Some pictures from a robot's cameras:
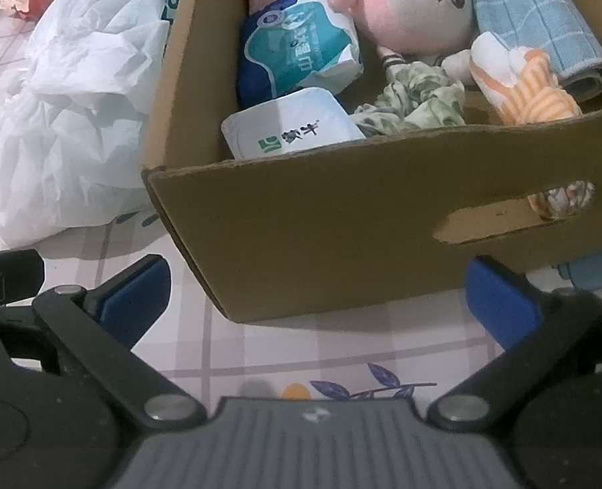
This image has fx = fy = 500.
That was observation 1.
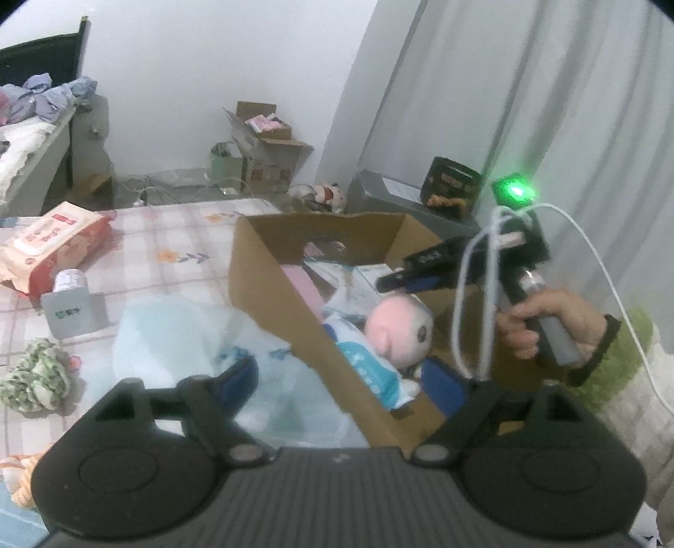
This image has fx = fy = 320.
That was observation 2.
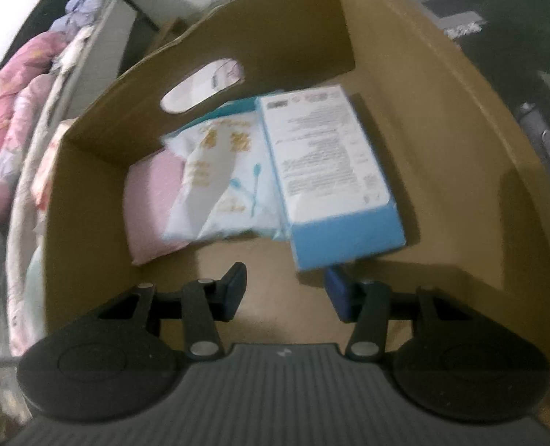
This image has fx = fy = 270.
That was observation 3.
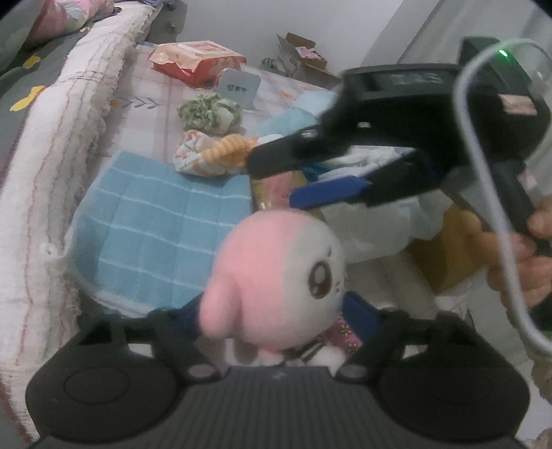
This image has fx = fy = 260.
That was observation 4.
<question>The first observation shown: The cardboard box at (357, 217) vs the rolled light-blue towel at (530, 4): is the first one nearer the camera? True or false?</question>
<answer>True.</answer>
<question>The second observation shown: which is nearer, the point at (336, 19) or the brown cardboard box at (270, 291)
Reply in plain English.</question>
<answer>That's the brown cardboard box at (270, 291).</answer>
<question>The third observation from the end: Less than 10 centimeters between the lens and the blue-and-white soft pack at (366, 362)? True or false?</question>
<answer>False.</answer>
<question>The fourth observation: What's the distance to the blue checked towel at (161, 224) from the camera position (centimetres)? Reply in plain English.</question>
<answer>Depth: 18.0 centimeters.</answer>
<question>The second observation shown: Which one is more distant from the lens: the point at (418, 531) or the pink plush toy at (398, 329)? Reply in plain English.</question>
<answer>The pink plush toy at (398, 329), by depth.</answer>
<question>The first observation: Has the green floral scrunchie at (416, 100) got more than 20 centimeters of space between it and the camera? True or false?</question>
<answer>True.</answer>
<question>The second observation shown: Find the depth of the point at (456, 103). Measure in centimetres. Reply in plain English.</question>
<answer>122.2 centimeters, roughly.</answer>
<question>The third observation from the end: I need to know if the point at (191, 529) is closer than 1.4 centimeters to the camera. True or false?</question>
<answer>False.</answer>
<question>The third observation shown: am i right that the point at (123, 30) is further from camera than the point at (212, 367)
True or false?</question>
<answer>True.</answer>
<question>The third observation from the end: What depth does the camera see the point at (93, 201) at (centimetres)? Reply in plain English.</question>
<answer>About 97.2 centimeters.</answer>
